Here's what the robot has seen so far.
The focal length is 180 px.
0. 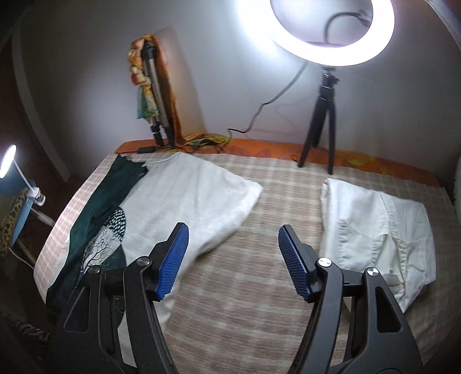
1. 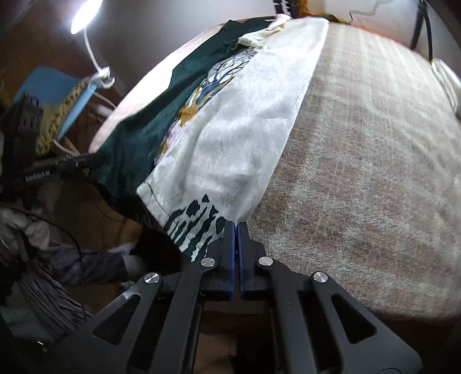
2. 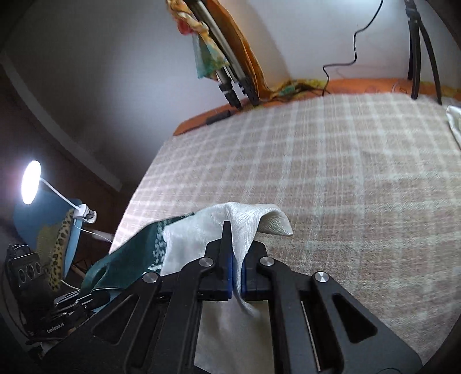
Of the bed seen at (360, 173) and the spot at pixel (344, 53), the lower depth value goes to the bed seen at (360, 173).
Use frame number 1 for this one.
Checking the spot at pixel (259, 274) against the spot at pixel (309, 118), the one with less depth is the spot at pixel (259, 274).
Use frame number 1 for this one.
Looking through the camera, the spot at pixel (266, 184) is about 5 inches away.
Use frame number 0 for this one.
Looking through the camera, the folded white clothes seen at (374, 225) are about 7 inches away.
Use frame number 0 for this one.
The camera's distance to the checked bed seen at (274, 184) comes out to 13 inches.
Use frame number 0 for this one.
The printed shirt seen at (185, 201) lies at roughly 13 inches from the camera.
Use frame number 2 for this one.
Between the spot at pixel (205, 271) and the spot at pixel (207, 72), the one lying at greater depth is the spot at pixel (207, 72).
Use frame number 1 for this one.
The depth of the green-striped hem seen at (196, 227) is 5 inches.
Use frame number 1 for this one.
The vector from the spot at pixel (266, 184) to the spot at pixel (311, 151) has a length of 2 inches.
